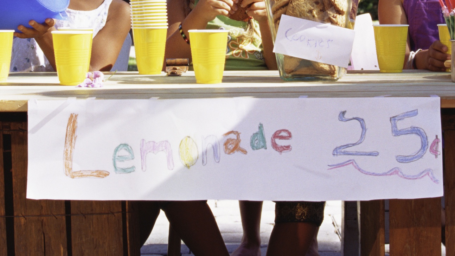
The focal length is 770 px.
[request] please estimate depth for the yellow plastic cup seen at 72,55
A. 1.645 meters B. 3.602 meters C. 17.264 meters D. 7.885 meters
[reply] A
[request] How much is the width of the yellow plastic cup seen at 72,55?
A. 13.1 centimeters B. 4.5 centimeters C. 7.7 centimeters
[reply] C
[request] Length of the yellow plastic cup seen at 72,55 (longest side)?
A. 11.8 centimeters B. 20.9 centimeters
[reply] A
